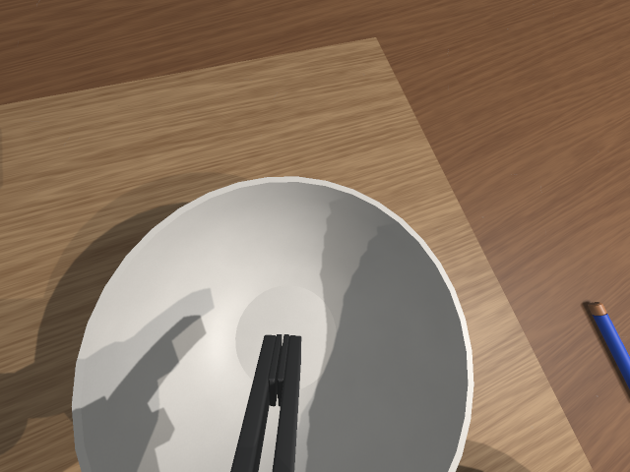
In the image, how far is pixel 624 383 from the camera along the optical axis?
21.6 centimetres

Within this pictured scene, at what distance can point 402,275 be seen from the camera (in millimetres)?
161

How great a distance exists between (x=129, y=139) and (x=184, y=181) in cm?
5.3

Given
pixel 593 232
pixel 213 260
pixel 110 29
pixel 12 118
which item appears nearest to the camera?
pixel 213 260

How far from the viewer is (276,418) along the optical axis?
0.165 meters

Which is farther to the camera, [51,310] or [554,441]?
[554,441]

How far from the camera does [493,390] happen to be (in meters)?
0.198

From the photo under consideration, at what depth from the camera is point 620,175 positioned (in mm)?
268

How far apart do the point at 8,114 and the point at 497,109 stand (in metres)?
0.409

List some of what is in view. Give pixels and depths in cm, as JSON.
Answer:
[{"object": "bowl", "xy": [274, 280], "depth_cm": 18.7}, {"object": "pen", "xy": [611, 338], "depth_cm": 21.5}]

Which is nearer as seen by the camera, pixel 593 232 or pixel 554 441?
pixel 554 441

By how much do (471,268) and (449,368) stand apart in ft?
0.356

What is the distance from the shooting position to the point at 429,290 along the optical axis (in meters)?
0.147

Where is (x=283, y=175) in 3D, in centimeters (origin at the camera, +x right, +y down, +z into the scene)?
(-2.5, -4.8, 21.3)

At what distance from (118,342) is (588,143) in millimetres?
422

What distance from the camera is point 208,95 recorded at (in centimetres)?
21.9

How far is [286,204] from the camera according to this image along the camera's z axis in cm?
15.4

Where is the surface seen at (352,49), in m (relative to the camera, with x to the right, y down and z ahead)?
(0.036, -0.177, 0.253)
